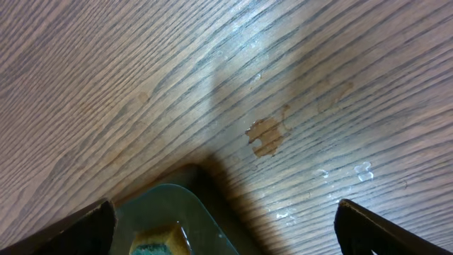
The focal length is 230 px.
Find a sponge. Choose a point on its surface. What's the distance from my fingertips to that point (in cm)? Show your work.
Where the fingertips would meet: pixel (223, 211), depth ≈ 9.5 cm
Sponge: pixel (157, 240), depth ≈ 21.5 cm
Ahead = object depth - fingertip depth = 21.5 - 9.5 = 12.0 cm
Right of the fingertips ≈ -6.3 cm
Down from the fingertips ≈ 7.2 cm
Distance = √(ahead² + right² + down²) = √(12.0² + (-6.3)² + 7.2²) = 15.3 cm
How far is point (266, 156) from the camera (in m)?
0.188
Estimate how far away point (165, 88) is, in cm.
18.7
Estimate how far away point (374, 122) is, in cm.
16.2
